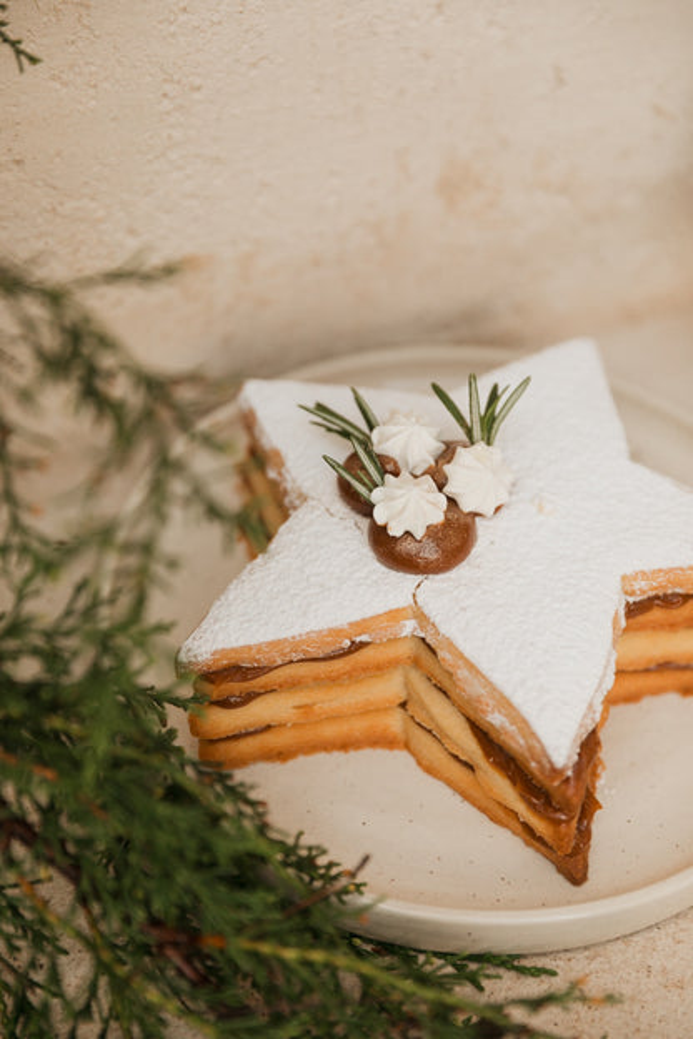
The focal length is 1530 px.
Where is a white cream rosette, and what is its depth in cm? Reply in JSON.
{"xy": [478, 478], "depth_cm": 46.4}
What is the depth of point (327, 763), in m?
0.482
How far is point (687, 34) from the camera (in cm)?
52.7
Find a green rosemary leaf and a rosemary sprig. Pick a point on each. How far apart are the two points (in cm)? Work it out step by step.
Green rosemary leaf: pixel (507, 408), depth ≈ 48.9 cm
Rosemary sprig: pixel (483, 415), depth ≈ 48.2 cm
Offset in the image plane ≈ 0.9 cm
Depth offset = 48.9 - 48.2 = 0.7 cm
Distance = sqrt(offset in the image plane^2 + depth offset^2) = sqrt(0.9^2 + 0.7^2) = 1.1 cm
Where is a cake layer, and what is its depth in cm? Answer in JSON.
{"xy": [357, 701], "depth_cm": 48.6}
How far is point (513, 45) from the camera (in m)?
0.516
